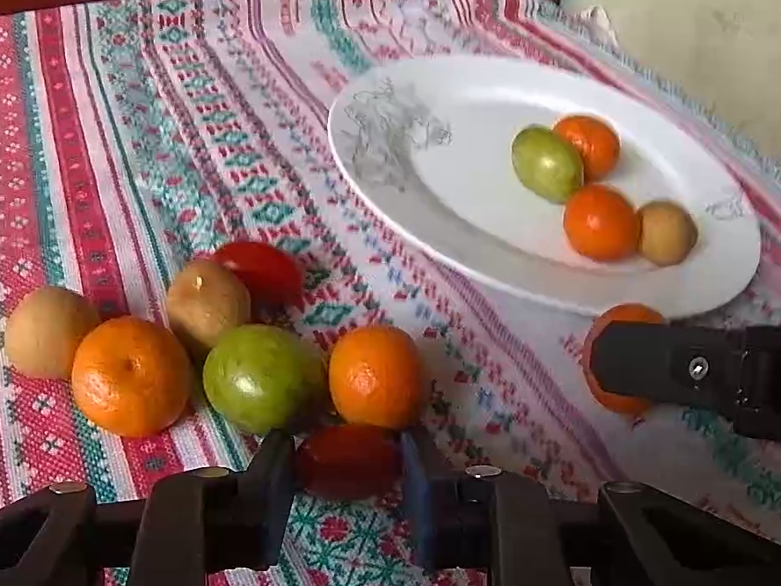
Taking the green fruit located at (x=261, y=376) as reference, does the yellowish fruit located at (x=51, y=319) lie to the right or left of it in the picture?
left

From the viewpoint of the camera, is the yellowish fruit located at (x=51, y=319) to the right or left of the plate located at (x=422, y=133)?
left

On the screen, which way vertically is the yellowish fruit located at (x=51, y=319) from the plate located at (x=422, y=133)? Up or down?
down

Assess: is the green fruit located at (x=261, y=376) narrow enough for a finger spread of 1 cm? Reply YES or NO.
NO

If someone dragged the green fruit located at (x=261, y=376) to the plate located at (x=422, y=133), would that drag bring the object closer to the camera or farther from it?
farther

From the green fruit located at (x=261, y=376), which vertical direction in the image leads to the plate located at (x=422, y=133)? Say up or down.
up

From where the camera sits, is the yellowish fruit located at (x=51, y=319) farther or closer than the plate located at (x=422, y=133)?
closer

